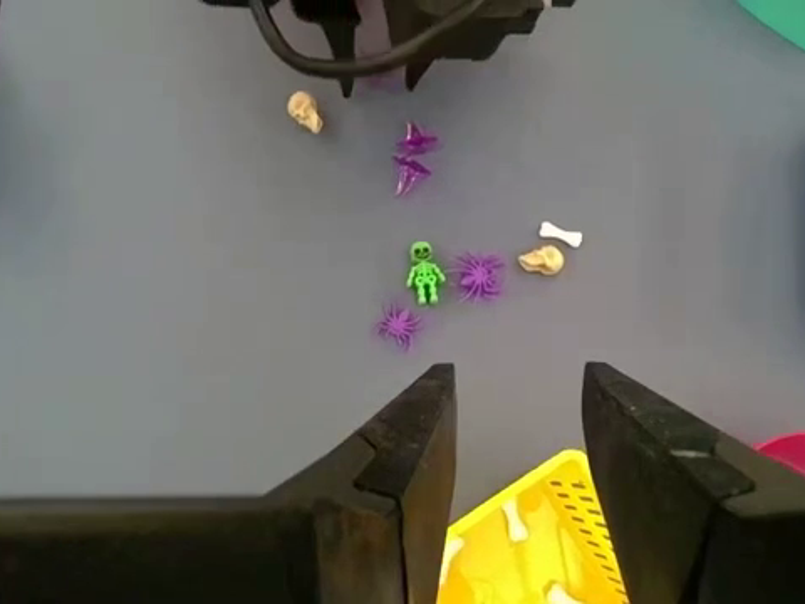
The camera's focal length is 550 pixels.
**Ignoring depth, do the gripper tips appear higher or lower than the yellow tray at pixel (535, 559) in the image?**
Higher.

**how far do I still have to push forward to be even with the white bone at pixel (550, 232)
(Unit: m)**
0.217 meters.

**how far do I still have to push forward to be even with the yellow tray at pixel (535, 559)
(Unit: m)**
0.125 meters.

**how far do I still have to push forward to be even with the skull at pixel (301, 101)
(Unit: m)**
0.228 meters.

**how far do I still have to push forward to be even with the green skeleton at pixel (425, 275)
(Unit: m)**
0.187 meters.

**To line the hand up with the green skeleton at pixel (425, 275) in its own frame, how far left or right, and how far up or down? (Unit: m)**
Left: 0.037 meters, then down: 0.037 meters.

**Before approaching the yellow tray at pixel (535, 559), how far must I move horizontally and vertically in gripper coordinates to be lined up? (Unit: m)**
Right: 0.022 meters, then down: 0.173 meters.

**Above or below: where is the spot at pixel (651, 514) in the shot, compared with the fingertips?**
Below.

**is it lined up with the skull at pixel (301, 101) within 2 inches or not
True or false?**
False.

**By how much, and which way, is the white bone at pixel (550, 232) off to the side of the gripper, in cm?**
Right: 3.4 centimeters.

